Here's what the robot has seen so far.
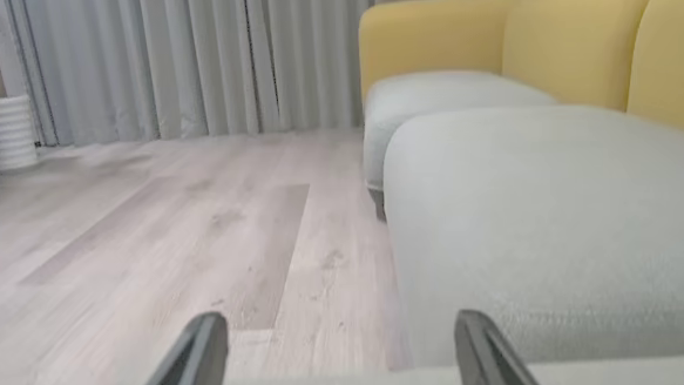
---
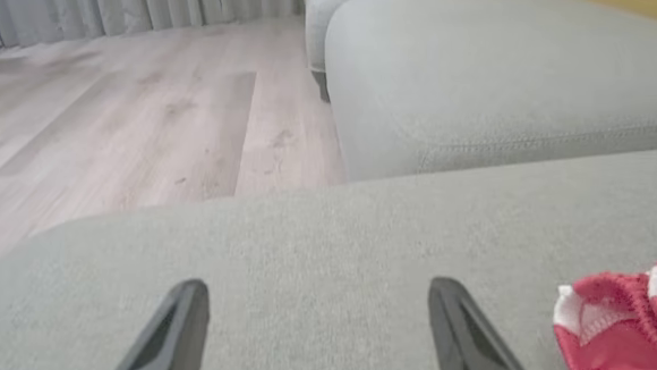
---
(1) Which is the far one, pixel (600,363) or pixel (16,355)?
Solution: I'd go with pixel (16,355).
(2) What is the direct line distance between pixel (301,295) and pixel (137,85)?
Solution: 2.23 m
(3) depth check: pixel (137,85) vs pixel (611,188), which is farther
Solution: Pixel (137,85) lies farther out.
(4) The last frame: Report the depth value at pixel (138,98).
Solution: Roughly 2.18 m from the viewpoint.
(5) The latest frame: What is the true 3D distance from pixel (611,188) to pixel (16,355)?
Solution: roughly 0.39 m
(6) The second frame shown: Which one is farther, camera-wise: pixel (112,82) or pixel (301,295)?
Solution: Probably pixel (112,82).
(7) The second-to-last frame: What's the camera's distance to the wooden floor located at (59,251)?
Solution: About 1.73 m from the camera.
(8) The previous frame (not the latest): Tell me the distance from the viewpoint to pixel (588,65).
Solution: Close to 1.70 m.
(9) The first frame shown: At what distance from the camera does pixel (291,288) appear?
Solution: 1.37 m.
